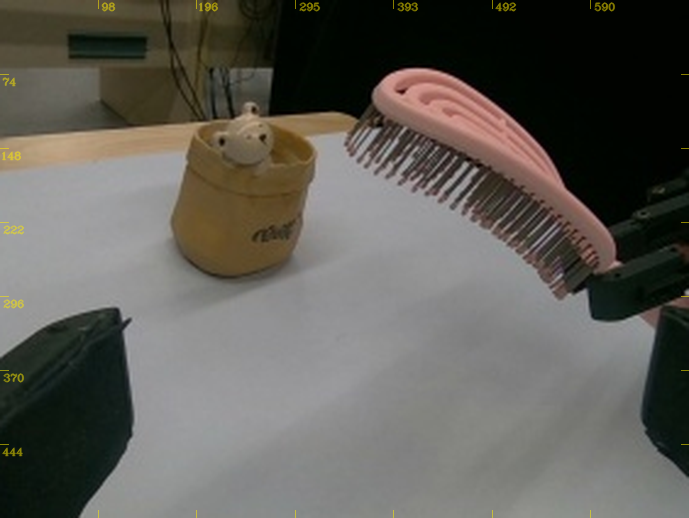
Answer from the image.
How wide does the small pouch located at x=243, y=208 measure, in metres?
0.075 m.
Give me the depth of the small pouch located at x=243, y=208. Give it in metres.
0.309 m.
